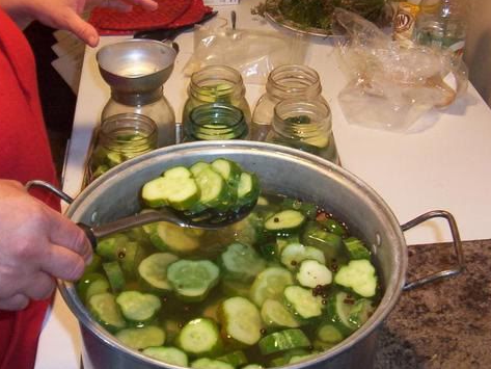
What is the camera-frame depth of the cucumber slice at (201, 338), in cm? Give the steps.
Opposite edges: (177, 337), (220, 337)
Actual size parallel to the image plane ≈ 4.1 cm
Size in pixels = 220 − 177 = 43 px
Focal length ≈ 630 px
Depth = focal length × actual size / size in pixels = 630 × 4.1 / 43 = 60.1 cm
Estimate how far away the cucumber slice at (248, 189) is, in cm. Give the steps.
Opposite edges: (245, 171), (245, 203)
Actual size parallel to the image plane ≈ 3.5 cm
Size in pixels = 203 − 171 = 32 px
Depth = focal length × actual size / size in pixels = 630 × 3.5 / 32 = 68.9 cm
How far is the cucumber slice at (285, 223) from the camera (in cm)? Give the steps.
Opposite edges: (264, 230), (304, 214)
Actual size parallel to the image plane ≈ 5.0 cm
Size in pixels = √((304 − 264)² + (230 − 214)²) = 43 px
Depth = focal length × actual size / size in pixels = 630 × 5.0 / 43 = 73.3 cm
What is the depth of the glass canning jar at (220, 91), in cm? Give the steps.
Opposite edges: (182, 112), (250, 112)
Actual size parallel to the image plane ≈ 10.6 cm
Size in pixels = 250 − 182 = 68 px
Depth = focal length × actual size / size in pixels = 630 × 10.6 / 68 = 98.2 cm
